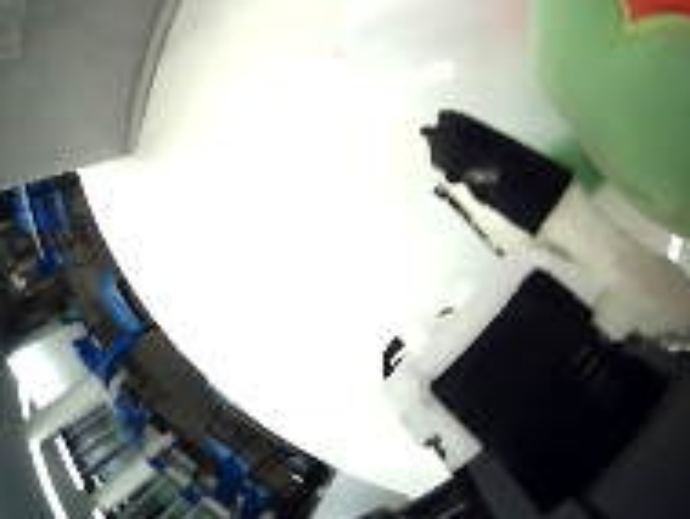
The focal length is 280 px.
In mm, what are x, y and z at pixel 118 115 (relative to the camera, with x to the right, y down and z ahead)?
(-143, -82, 123)

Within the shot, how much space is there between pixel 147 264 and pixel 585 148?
297mm

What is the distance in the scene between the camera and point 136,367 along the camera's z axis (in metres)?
3.800

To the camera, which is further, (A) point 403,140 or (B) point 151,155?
(B) point 151,155

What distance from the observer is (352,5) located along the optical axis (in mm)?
66

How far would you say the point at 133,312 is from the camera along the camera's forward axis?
1348 millimetres

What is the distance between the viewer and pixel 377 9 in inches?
2.52

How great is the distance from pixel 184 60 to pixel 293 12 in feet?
0.241

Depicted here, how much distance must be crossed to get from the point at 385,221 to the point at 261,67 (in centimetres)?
8.0

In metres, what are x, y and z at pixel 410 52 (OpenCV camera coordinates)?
(0.021, -0.063, 0.068)

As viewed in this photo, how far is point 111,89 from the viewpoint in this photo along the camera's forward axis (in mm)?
105

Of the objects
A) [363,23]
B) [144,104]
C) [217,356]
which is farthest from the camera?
[217,356]

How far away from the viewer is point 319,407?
0.184 m

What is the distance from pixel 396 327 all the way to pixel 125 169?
225mm

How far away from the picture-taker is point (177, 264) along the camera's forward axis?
187mm

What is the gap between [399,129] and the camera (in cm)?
8.2

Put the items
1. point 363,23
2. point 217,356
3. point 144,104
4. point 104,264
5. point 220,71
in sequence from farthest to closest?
1. point 104,264
2. point 217,356
3. point 144,104
4. point 220,71
5. point 363,23

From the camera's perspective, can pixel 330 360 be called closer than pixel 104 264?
Yes

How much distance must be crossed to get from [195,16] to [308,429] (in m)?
0.287

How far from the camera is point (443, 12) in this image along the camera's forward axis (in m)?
0.057

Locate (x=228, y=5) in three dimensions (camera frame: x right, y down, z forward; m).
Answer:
(-0.053, -0.109, 0.081)

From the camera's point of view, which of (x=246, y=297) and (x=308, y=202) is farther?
(x=246, y=297)

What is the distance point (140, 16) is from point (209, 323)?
0.207 metres
